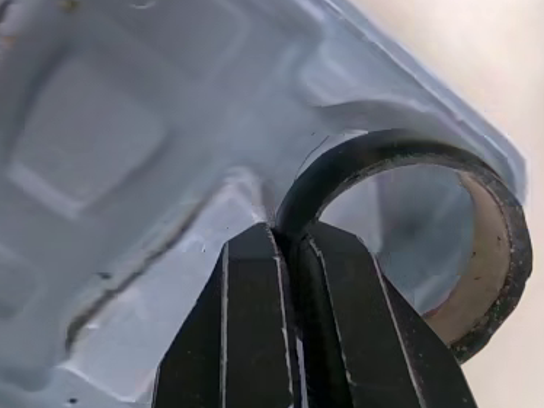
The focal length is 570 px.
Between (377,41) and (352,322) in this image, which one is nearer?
(352,322)

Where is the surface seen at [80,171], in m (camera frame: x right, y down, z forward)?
(-0.040, -0.007, 0.117)

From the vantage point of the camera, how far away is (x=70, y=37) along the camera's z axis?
111 millimetres

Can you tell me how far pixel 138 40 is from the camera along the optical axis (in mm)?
113

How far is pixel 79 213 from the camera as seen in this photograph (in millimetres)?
119

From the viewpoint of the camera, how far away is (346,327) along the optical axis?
0.219 feet

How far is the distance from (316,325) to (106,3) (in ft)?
0.256

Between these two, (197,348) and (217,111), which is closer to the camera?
(197,348)

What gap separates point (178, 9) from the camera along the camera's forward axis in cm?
11.4

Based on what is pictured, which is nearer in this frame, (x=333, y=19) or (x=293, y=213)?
(x=293, y=213)

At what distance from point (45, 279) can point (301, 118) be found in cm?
6.5

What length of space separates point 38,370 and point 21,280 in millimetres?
21

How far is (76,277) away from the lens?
0.120 metres

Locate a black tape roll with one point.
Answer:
[426,226]

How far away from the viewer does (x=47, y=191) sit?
0.382ft

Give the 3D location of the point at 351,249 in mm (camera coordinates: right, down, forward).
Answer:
(11, 6, 82)

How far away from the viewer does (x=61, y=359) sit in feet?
0.401

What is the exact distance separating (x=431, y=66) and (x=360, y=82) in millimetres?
20
